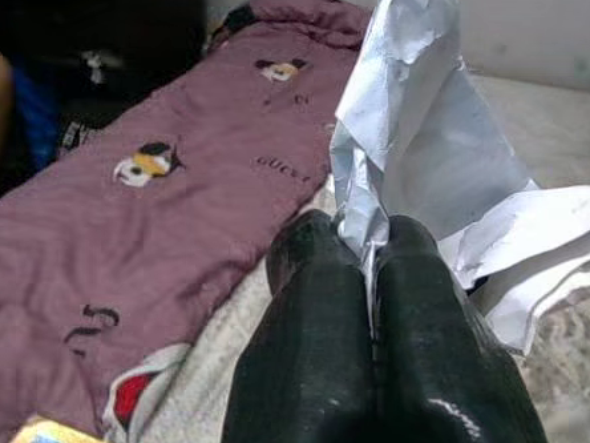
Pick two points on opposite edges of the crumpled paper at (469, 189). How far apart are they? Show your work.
Physical span: about 6.3 cm
Endpoints: (356, 64), (566, 296)
Span in the image = sqrt((566 - 356)^2 + (296 - 64)^2) = 313 px
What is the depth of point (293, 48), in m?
1.266
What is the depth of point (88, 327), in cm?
57.0
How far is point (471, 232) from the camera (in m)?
0.133
